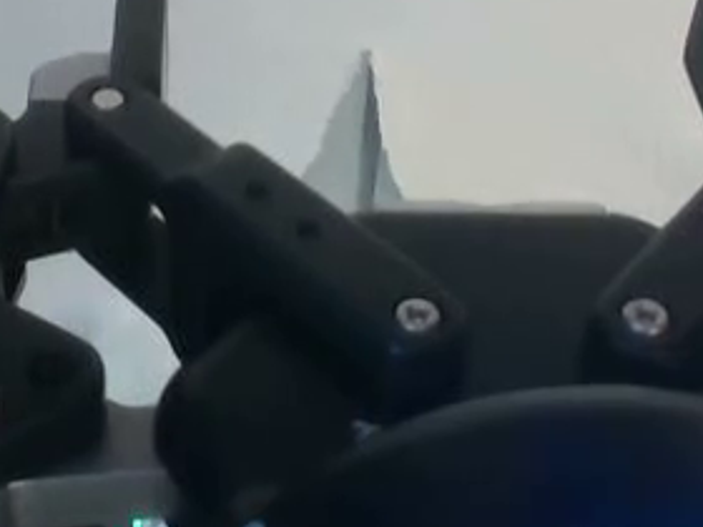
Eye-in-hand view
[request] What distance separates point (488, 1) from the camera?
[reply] About 672 millimeters.
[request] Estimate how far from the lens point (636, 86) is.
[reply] About 711 millimeters.
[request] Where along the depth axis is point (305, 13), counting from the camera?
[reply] About 675 millimeters.
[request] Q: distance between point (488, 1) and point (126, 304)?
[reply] About 261 millimeters.
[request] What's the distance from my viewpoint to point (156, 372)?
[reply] About 819 millimeters.
